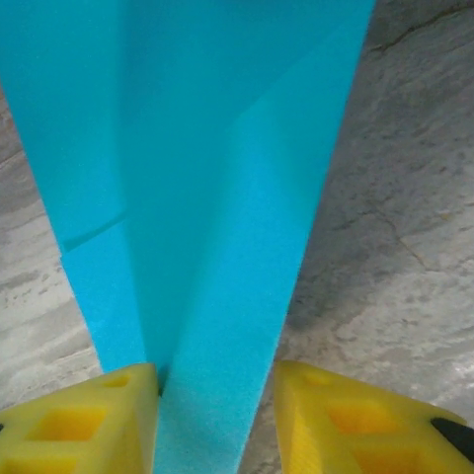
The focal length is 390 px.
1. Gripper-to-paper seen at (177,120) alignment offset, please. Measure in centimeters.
It needs 1.0 centimeters left and 5.5 centimeters up.
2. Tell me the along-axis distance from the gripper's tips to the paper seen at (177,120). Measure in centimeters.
Approx. 4.1 centimeters.
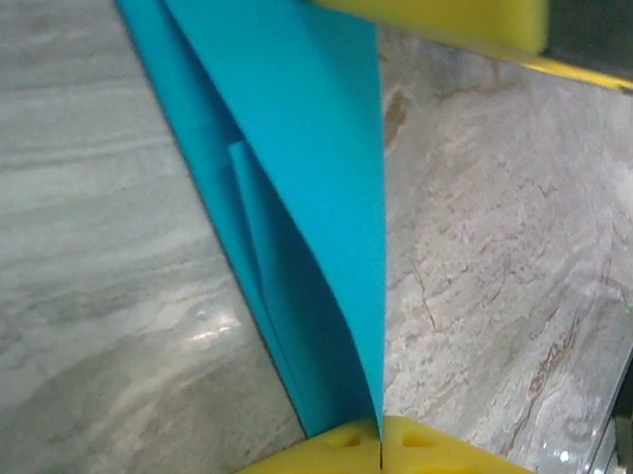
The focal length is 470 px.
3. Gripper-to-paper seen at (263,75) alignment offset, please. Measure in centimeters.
It needs 1.7 centimeters left and 6.8 centimeters up.
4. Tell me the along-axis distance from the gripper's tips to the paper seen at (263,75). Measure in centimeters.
Approx. 0.5 centimeters.
